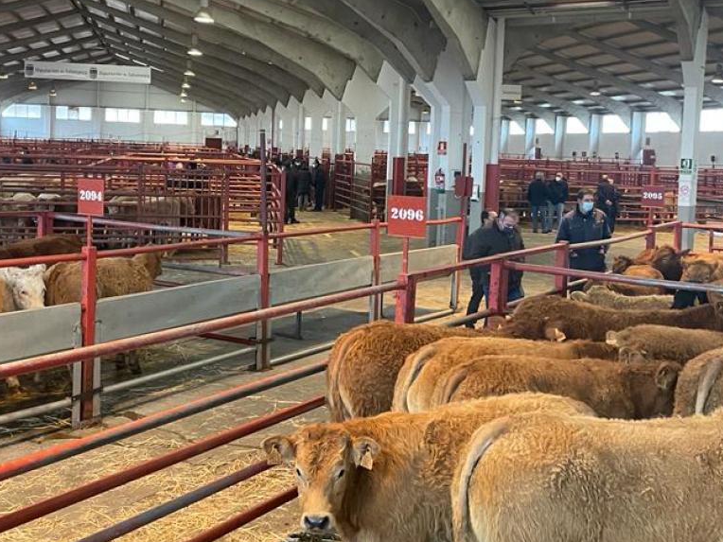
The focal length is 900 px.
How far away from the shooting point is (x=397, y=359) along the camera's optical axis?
5082 millimetres

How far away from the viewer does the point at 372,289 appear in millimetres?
5906

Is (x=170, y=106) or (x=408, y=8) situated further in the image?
(x=170, y=106)

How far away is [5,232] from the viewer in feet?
45.6

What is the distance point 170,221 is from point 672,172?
1858 centimetres

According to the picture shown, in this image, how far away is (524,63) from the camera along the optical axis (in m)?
30.9

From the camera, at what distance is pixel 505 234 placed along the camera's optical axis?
31.6 feet

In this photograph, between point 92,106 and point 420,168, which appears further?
point 92,106

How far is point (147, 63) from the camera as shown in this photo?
51600 mm

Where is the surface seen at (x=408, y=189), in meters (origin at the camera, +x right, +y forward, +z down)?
(1.36, 26.28, -2.37)

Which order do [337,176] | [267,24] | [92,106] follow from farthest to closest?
[92,106] → [337,176] → [267,24]

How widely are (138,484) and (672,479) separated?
11.0ft

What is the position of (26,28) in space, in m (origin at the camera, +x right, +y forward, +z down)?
(-14.11, 38.01, -10.19)

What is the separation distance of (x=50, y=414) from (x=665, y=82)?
30.8 meters

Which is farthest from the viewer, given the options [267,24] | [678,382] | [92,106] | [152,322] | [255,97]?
[92,106]

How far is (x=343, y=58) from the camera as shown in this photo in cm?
2770

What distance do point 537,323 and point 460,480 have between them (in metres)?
3.09

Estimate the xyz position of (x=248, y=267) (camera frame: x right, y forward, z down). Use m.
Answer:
(-1.75, 13.95, -0.06)

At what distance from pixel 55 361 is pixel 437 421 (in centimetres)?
158

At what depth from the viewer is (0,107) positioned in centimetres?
6248

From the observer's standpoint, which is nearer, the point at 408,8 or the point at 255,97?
the point at 408,8

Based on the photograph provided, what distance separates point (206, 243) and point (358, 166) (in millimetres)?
19913

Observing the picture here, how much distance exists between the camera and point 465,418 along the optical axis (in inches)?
152
